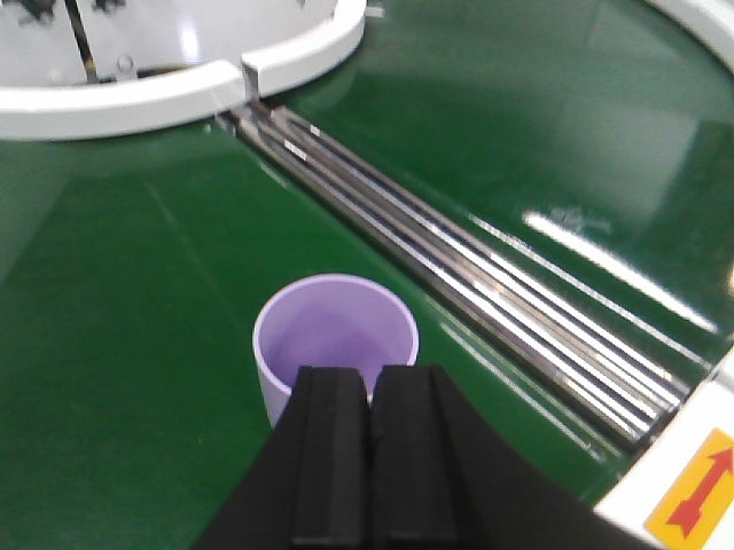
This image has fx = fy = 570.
Which of pixel <434, 212> or pixel <383, 363> is the shorter distance from the camera?
Pixel <383, 363>.
Find which of pixel <498, 228> and pixel <276, 315> lies farther from the camera.
Pixel <498, 228>.
Checking: how far is pixel <276, 315> from pixel <187, 259> in centimeters?
17.5 centimetres.
Pixel <187, 259> vs pixel <445, 39>: is the first one farther from the camera? True or false?
False.
How far is pixel <514, 345> from where the picture was taken in centimeters?
38.4 centimetres.
